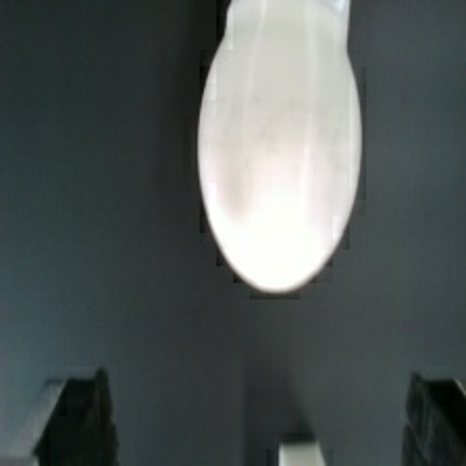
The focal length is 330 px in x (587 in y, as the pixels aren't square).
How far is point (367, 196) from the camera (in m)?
0.161
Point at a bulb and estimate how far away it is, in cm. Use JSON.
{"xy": [279, 140], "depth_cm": 10.1}
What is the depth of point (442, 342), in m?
0.170
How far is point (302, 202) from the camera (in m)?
0.104
